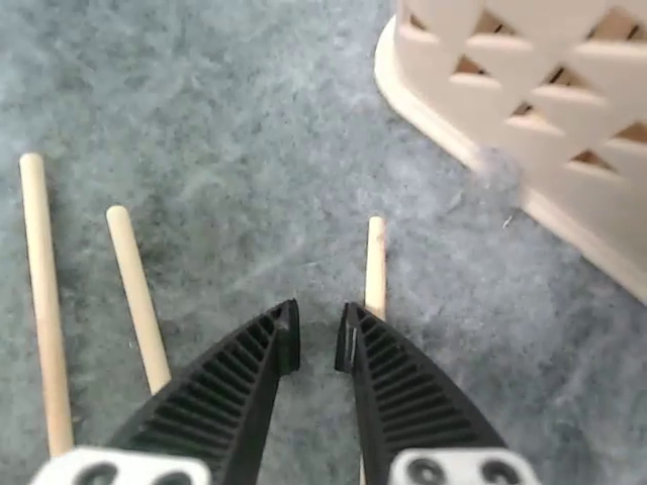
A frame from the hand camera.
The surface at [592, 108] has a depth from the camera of 9 centimetres.
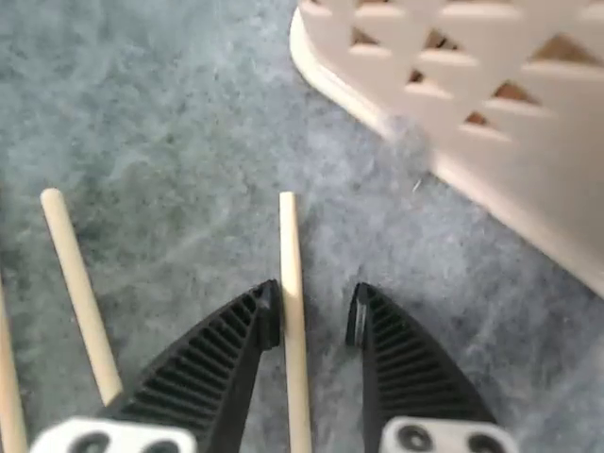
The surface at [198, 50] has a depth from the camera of 13 centimetres.
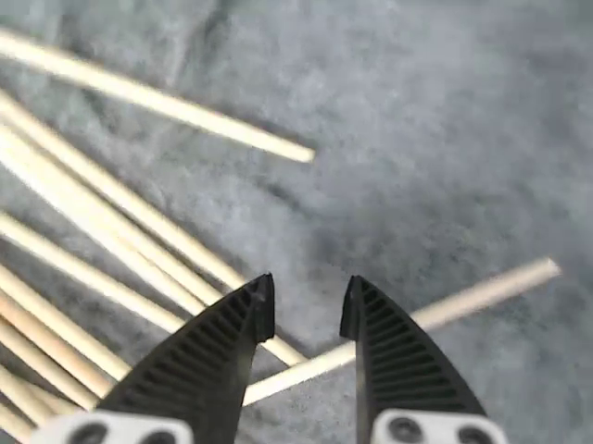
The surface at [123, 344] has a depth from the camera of 16 centimetres.
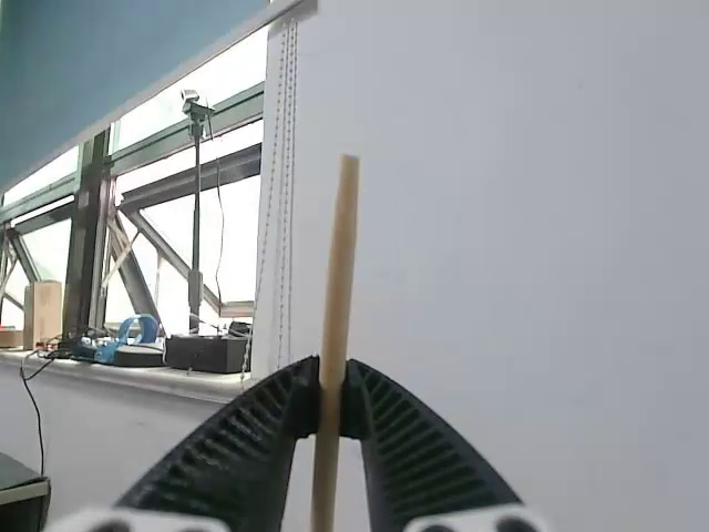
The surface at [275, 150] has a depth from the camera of 65 centimetres.
